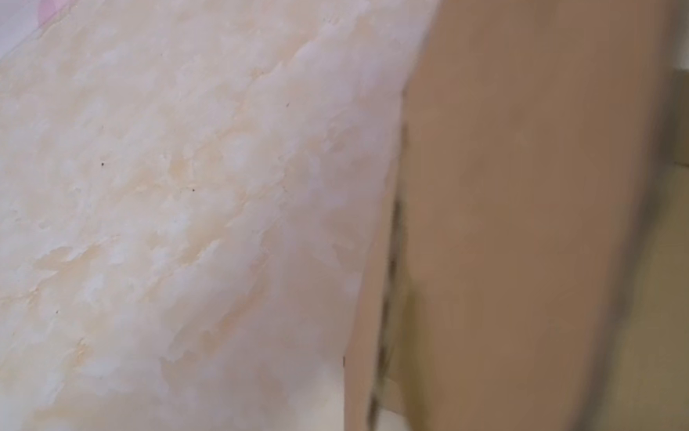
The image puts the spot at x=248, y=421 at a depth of 9.8 inches.
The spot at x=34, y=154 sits 15.3 inches from the camera.
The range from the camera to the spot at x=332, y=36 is 14.5 inches.
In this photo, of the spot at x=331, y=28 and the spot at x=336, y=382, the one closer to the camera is the spot at x=336, y=382.
